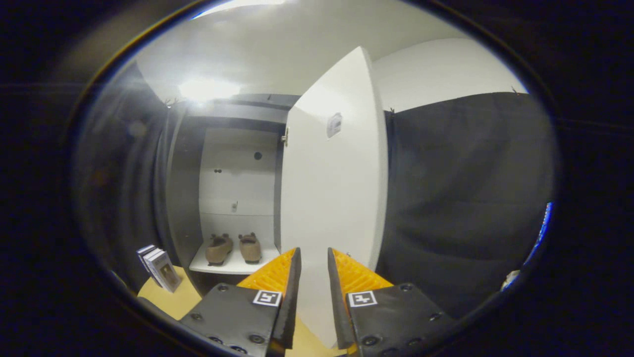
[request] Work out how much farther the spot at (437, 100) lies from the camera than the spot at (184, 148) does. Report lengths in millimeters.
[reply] 399 mm
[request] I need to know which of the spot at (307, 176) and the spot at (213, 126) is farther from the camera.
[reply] the spot at (213, 126)
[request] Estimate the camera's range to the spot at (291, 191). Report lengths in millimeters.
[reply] 401 mm
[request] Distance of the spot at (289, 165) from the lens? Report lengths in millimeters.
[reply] 427 mm
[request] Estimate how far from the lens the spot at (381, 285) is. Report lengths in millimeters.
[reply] 77 mm
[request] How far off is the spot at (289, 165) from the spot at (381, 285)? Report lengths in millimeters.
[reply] 393 mm
